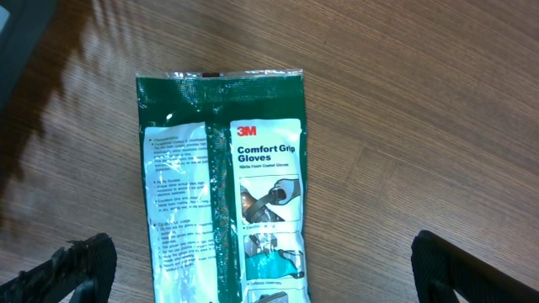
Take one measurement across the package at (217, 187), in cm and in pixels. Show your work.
Physical size ≈ 13.3 cm
Edges: (144, 189), (305, 185)
Size in pixels = √((305 - 144)² + (189 - 185)²) = 161 px
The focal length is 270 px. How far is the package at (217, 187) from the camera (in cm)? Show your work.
Distance = focal length × physical size / size in pixels = 270 × 13.3 / 161 = 22.3 cm
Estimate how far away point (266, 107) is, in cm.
23.7
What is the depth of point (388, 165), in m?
0.263
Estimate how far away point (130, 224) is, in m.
0.227
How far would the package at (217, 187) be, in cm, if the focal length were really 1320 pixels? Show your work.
Distance = focal length × physical size / size in pixels = 1320 × 13.3 / 161 = 109.0 cm
